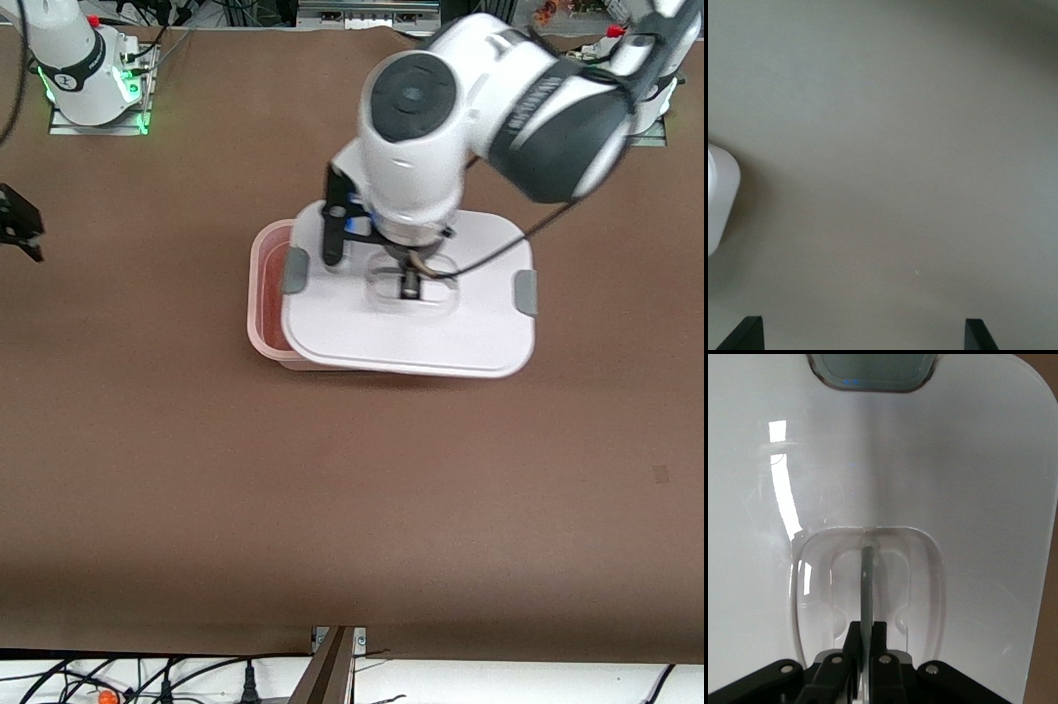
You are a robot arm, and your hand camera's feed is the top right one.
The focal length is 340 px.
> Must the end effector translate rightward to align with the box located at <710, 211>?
No.
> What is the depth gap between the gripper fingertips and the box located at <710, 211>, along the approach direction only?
About 0.30 m.
